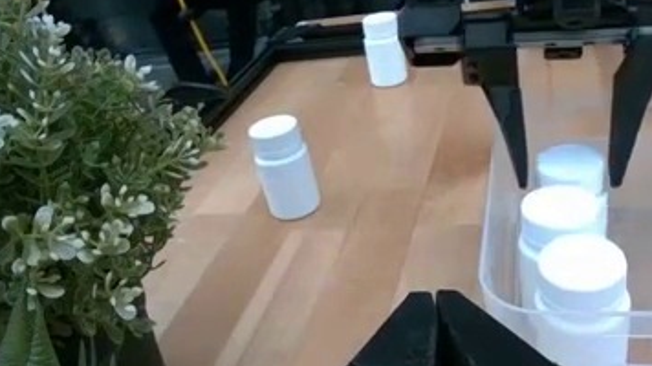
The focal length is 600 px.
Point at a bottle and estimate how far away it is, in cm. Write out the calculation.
Location: (275, 136)
Edge pixels: (269, 117), (299, 217)
Size in pixels = sqrt((299 - 269)^2 + (217 - 117)^2) = 104 px
True size: about 7.9 cm
Distance = focal length * true size / size in pixels = 600 * 7.9 / 104 = 45.6 cm
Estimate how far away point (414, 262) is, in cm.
39.3
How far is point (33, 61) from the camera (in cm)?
21.8
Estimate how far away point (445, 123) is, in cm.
55.7
